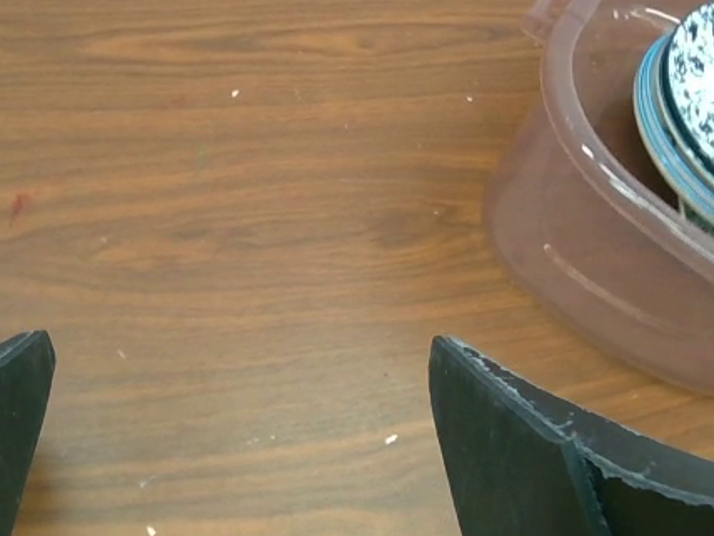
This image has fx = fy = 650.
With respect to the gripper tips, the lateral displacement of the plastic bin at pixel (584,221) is 18.4 centimeters right.
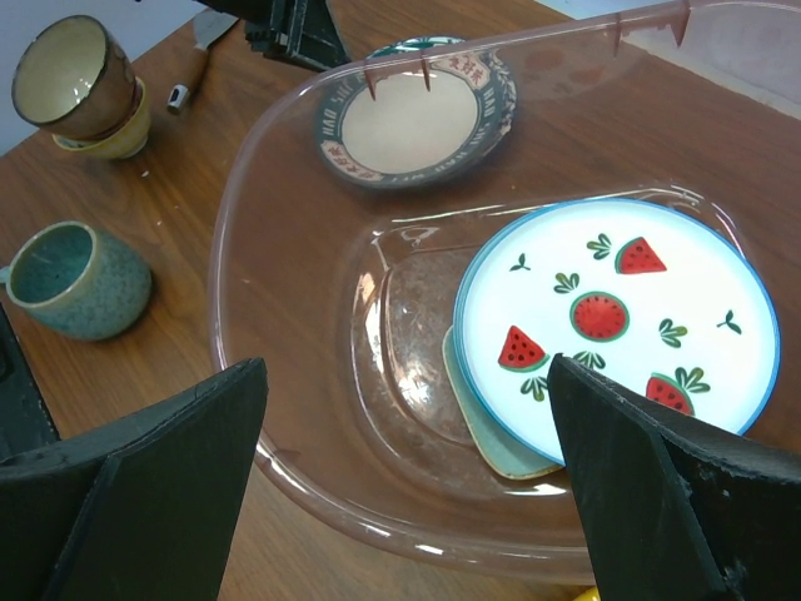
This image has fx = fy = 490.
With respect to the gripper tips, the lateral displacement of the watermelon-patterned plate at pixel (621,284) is 15.6 centimeters right.
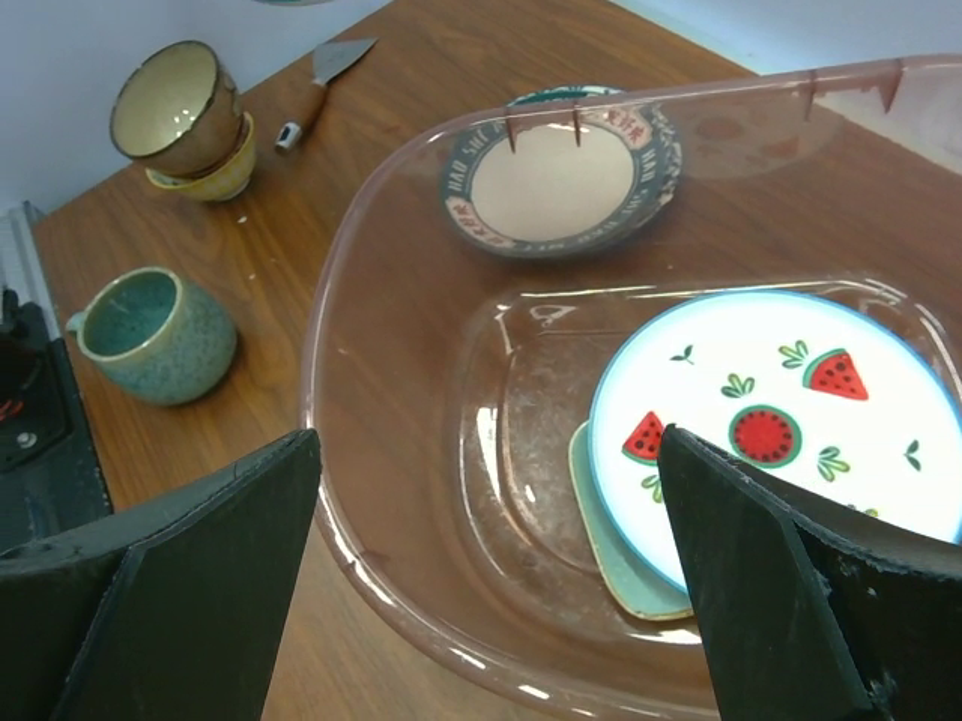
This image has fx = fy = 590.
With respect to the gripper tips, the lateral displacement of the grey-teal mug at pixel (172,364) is 25.2 centimeters left.
